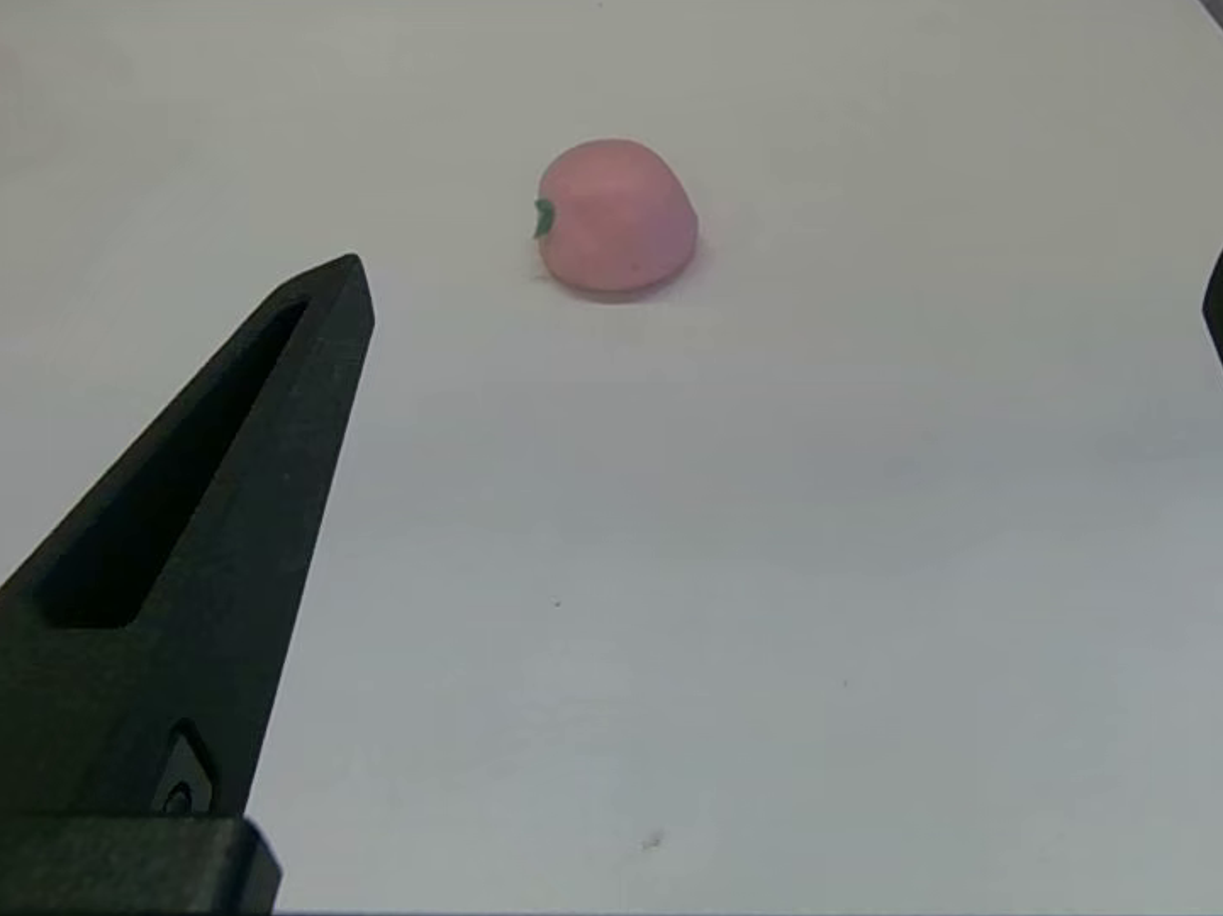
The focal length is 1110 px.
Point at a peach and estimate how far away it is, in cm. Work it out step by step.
Pixel: (616, 217)
Opposite edges: (617, 139), (617, 301)
Apparent size = 301 - 139 = 162 px
Actual size ≈ 6.4 cm
Distance = focal length * actual size / apparent size = 1110 * 6.4 / 162 = 43.9 cm
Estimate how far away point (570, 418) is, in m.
0.39
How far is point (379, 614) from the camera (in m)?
0.33
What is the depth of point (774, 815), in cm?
27.9
